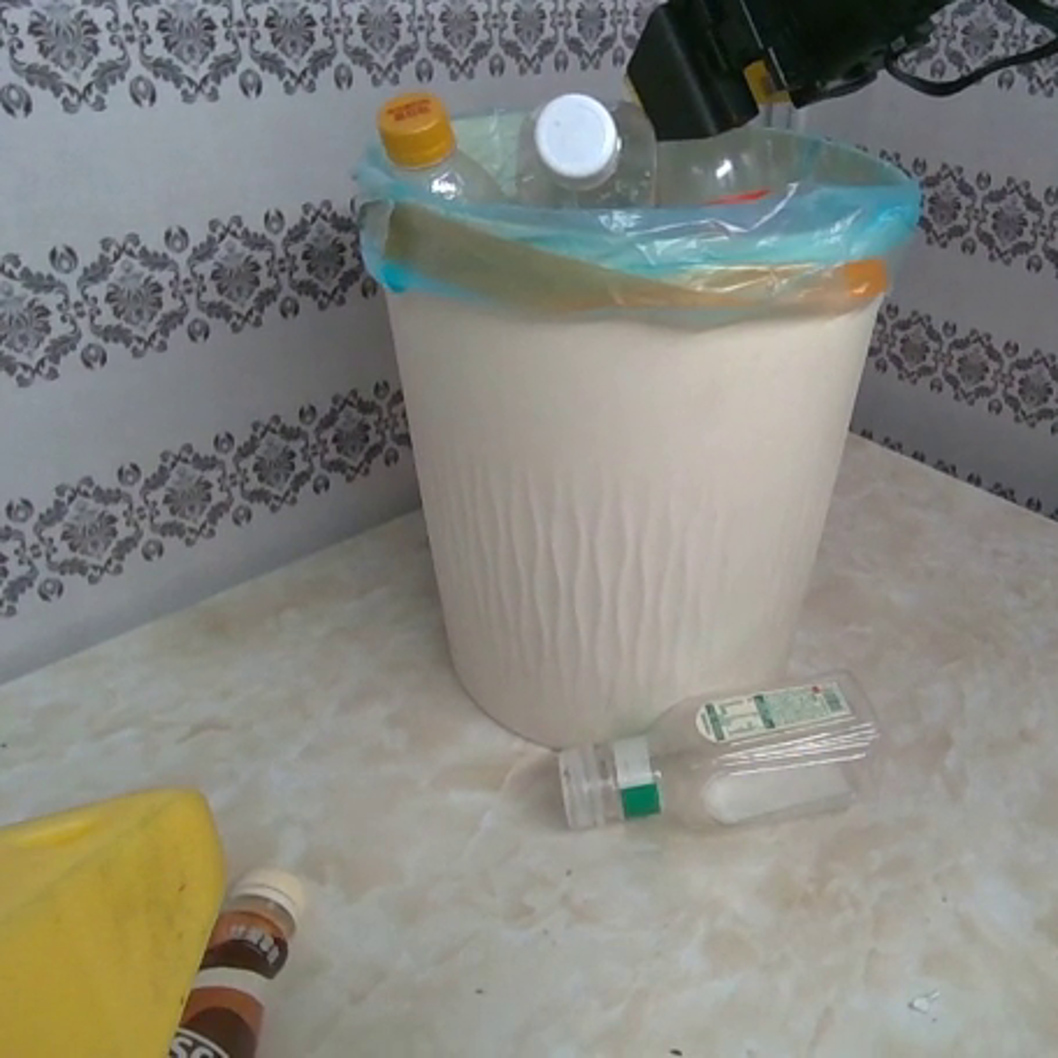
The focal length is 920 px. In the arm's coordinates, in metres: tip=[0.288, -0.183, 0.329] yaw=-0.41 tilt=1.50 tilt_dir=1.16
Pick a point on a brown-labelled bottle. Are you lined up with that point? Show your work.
Brown-labelled bottle: at (240, 977)
Spot straight below the gripper: below the image
Offset right in the image ≈ -0.153 m
Offset up in the image ≈ 0.146 m
Image right, in the arm's axes = (cos(yaw), sin(yaw)) = (cos(-0.41), sin(-0.41)) = (0.917, -0.399)
Image up, in the arm's axes = (-sin(yaw), cos(yaw)) = (0.399, 0.917)
Move = offset right × image right + offset up × image up = -0.153 × (0.917, -0.399) + 0.146 × (0.399, 0.917) = (-0.082, 0.195) m
Target = tip + move = (0.288, -0.183) + (-0.082, 0.195) = (0.206, 0.012) m
Distance to move = √((-0.082)² + 0.195²) = 0.212 m
Lined up (within 0.02 m)? 0.212 ≥ 0.02, so no
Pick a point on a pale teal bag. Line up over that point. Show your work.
Pale teal bag: at (641, 249)
Spot straight below the gripper: below the image
Offset right in the image ≈ -0.011 m
Offset up in the image ≈ 0.272 m
Image right, in the arm's axes = (cos(yaw), sin(yaw)) = (cos(-0.41), sin(-0.41)) = (0.917, -0.399)
Image up, in the arm's axes = (-sin(yaw), cos(yaw)) = (0.399, 0.917)
Move = offset right × image right + offset up × image up = -0.011 × (0.917, -0.399) + 0.272 × (0.399, 0.917) = (0.098, 0.254) m
Target = tip + move = (0.288, -0.183) + (0.098, 0.254) = (0.386, 0.071) m
Distance to move = √(0.098² + 0.254²) = 0.272 m
Lined up before moving (within 0.02 m)? 0.272 ≥ 0.02, so no
